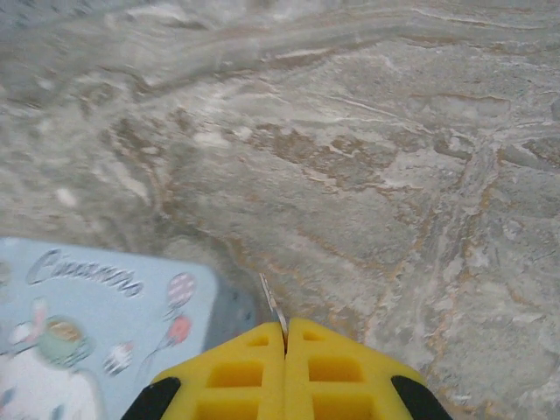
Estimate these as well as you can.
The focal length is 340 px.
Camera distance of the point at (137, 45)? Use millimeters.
About 388 mm from the camera.

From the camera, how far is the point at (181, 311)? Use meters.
0.142 m or so.

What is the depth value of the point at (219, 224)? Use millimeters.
It's roughly 271 mm from the lens.

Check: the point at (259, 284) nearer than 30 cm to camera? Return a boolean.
true

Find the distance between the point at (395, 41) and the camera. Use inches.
Depth: 11.3 in.

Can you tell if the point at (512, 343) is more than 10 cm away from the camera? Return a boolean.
true

